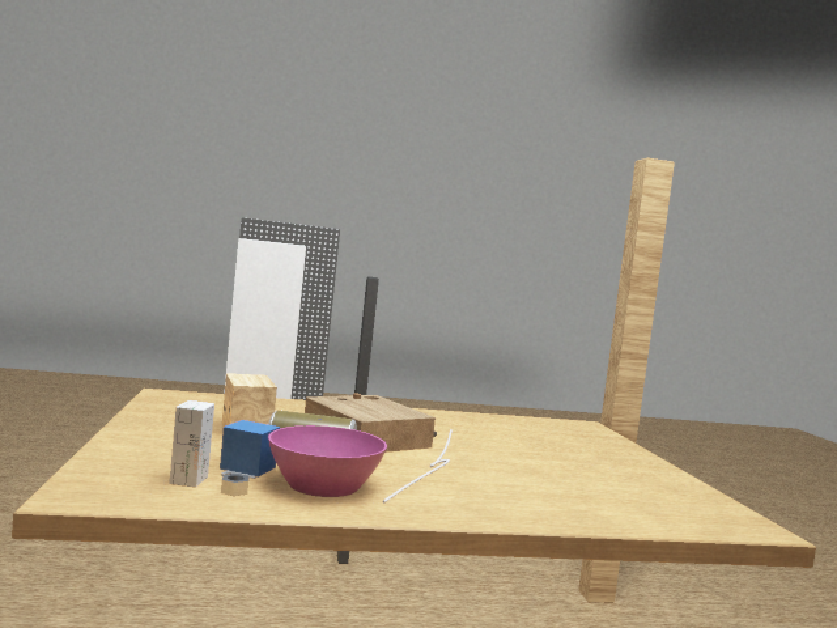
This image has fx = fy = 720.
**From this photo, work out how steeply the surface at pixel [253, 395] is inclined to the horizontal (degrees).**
90°

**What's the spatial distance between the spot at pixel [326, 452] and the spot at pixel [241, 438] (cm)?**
12 cm

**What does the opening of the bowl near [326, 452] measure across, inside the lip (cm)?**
15 cm

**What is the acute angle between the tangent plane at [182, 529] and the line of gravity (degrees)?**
0°

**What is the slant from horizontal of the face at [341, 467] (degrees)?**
69°

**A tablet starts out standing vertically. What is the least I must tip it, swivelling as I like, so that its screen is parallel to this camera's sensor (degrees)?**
4°

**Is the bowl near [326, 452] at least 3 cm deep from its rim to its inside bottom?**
Yes

